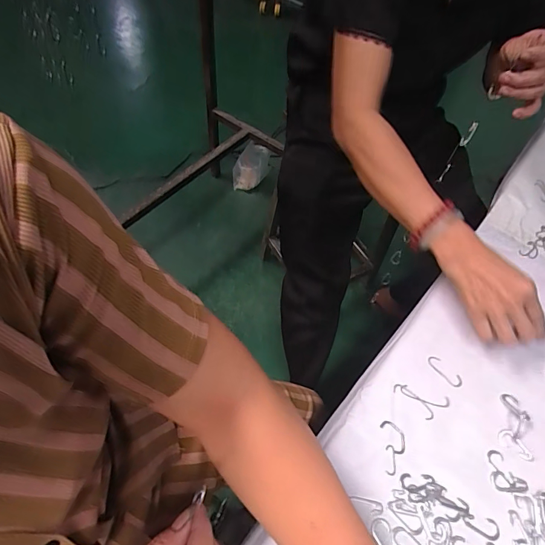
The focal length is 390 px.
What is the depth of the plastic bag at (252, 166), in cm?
161.7
